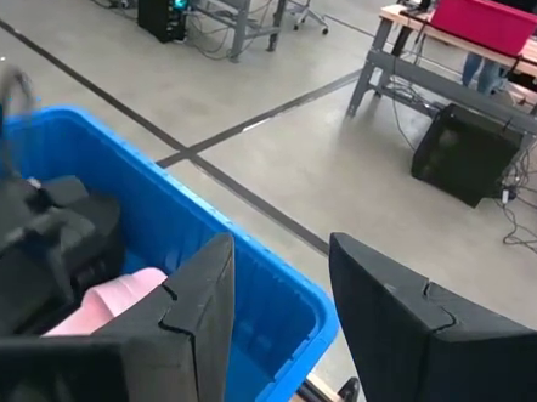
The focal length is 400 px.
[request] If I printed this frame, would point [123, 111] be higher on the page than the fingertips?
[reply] yes
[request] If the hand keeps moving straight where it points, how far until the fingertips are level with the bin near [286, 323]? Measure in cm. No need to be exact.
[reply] 32 cm
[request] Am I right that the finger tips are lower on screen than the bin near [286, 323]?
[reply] no
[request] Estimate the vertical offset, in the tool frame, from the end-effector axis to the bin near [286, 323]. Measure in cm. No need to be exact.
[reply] down by 30 cm
